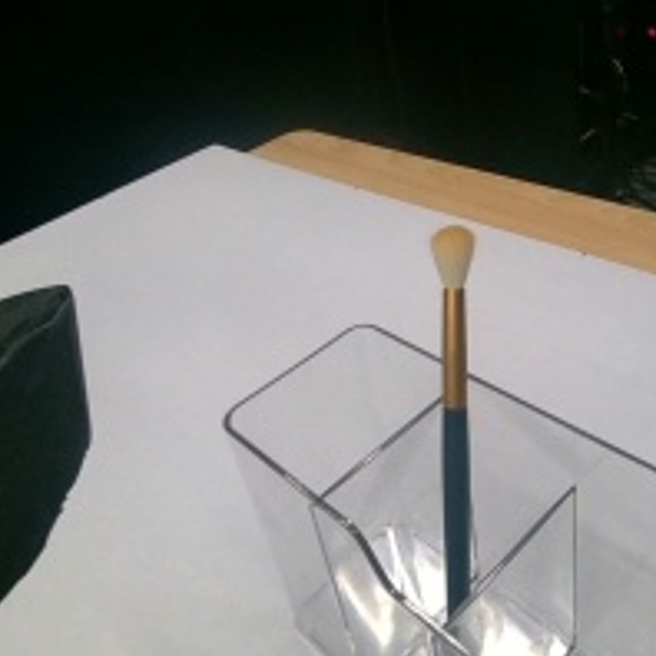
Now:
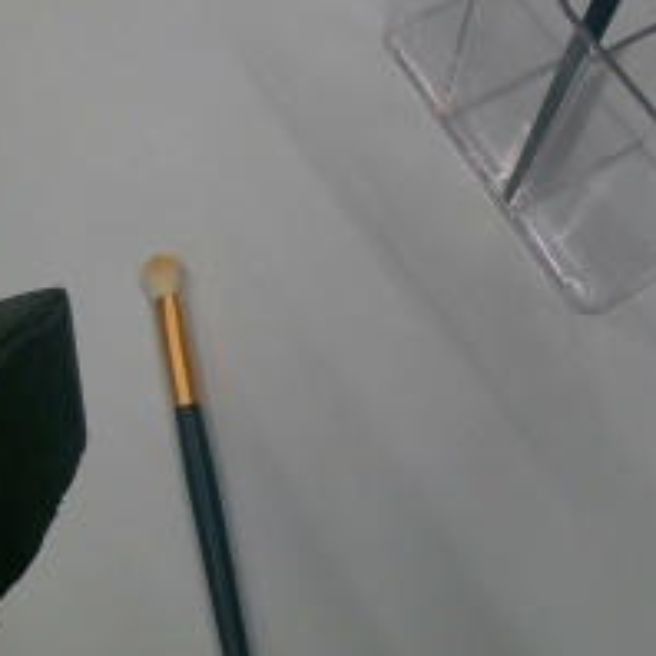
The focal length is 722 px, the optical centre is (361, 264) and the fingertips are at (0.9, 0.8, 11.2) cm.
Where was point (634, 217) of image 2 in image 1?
out of view
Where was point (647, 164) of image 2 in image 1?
out of view
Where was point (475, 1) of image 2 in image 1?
[339, 591]
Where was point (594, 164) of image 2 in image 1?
out of view
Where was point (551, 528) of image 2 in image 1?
out of view
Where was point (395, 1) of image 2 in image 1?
[291, 592]
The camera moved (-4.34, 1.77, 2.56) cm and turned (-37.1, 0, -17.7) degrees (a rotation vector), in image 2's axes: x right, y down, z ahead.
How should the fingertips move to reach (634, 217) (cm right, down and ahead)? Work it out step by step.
Match in image 1: out of view, so can't triangulate
Depth ≈ 17.5 cm
Right of the camera = (x - centre x) * depth / focal length = (634 - 361) * 17.5 / 722 = 6.6 cm
Down from the camera = (y - centre y) * depth / focal length = (217 - 264) * 17.5 / 722 = -1.1 cm
Offset = (right, down, depth) - fingertips = (6.6, -1.1, 17.5) - (0.9, 0.8, 11.2) = (5.7, -1.9, 6.3) cm
Between the fingers? no
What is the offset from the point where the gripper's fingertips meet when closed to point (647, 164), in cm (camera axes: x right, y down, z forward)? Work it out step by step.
Match in image 1: out of view, so can't triangulate
Depth ≈ 16.0 cm
Right of the camera = (x - centre x) * depth / focal length = (647 - 361) * 16.0 / 722 = 6.3 cm
Down from the camera = (y - centre y) * depth / focal length = (164 - 264) * 16.0 / 722 = -2.2 cm
Offset = (right, down, depth) - fingertips = (6.3, -2.2, 16.0) - (0.9, 0.8, 11.2) = (5.4, -3.0, 4.8) cm
Between the fingers? no
